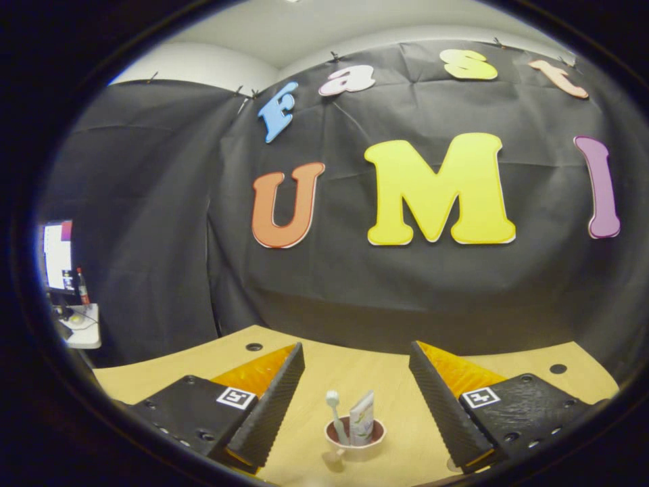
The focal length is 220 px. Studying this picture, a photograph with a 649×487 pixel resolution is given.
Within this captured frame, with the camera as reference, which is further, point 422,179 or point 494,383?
point 422,179

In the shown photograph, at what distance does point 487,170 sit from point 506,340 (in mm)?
463

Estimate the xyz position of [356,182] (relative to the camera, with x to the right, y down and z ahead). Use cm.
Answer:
(8.4, -19.2, 56.9)

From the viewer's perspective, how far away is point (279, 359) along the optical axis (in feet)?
0.392

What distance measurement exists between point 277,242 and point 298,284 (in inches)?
6.82

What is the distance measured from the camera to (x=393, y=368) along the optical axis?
412 mm

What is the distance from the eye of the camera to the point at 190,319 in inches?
31.68

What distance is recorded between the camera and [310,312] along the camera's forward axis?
600 millimetres

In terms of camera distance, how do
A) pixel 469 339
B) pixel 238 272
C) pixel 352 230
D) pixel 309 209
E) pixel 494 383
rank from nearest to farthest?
pixel 494 383
pixel 469 339
pixel 352 230
pixel 309 209
pixel 238 272

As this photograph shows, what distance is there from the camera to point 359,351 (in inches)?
20.49

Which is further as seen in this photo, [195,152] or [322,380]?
[195,152]

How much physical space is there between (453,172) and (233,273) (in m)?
0.857

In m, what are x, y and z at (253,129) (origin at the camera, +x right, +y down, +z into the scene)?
(-0.369, -0.624, 0.884)

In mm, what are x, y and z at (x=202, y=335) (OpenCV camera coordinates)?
(-606, 478, 828)

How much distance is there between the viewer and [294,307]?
2.075 feet

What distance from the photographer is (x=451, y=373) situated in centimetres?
8.1

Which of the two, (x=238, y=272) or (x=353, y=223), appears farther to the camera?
(x=238, y=272)

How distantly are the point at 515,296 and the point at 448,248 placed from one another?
20.7 centimetres

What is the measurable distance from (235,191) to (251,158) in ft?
0.578

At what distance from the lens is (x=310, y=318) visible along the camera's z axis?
1.980ft

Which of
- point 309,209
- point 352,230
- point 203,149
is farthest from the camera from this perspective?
point 203,149

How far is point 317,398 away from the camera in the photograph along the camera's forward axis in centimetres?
32.7

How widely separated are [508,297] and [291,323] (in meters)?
0.619
